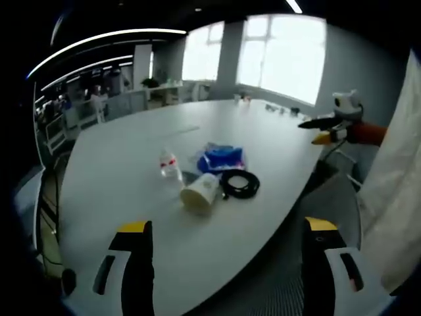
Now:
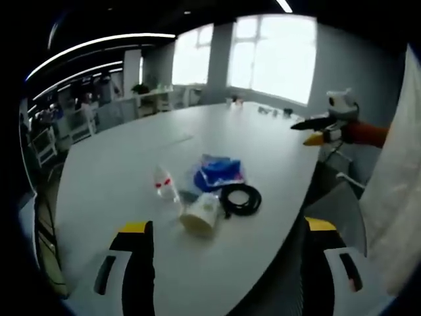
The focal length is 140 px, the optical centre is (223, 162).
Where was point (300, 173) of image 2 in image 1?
[301, 166]
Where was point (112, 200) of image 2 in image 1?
[118, 179]
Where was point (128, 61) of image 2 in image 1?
[138, 55]
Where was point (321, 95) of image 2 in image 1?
[329, 95]
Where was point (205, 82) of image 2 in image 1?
[215, 79]
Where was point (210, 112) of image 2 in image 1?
[217, 107]
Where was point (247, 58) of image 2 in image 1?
[257, 57]
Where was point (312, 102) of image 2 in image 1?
[320, 102]
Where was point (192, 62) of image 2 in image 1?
[202, 59]
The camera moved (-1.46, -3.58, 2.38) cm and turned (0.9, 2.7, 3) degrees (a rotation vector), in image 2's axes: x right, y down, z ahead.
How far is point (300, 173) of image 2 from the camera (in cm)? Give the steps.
Same point in image 1: (301, 166)
Lens distortion: too large to triangulate
Depth ≈ 50.8 cm
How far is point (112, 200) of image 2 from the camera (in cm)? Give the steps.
Same point in image 1: (118, 179)
Lens distortion: too large to triangulate
Depth ≈ 30.2 cm
